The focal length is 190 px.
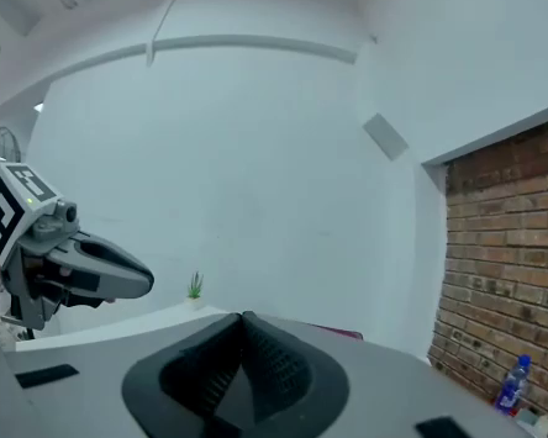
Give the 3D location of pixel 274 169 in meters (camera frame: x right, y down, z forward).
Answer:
(0.007, -0.245, 0.911)

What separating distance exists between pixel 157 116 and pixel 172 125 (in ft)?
0.403

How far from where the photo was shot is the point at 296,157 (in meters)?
0.931

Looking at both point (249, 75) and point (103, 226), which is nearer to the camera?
point (103, 226)

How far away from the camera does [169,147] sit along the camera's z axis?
84.2 centimetres

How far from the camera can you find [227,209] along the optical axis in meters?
0.871

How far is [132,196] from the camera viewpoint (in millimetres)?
804

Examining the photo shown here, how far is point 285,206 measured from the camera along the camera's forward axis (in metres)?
0.910

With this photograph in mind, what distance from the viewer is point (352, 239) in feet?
3.111

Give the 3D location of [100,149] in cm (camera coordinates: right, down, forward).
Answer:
(-101.9, -42.1, 77.8)

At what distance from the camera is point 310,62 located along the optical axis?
0.982 m

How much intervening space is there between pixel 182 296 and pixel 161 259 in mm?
217

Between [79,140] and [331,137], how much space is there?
157.6 cm

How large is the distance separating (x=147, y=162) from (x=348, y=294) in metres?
1.275

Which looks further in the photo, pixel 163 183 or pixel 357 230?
pixel 357 230

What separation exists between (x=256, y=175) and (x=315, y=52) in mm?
972

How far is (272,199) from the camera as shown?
2.960 ft

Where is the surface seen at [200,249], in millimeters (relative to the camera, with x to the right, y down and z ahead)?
(-351, 152, 844)

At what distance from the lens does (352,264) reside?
943mm

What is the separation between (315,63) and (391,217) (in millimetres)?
1035
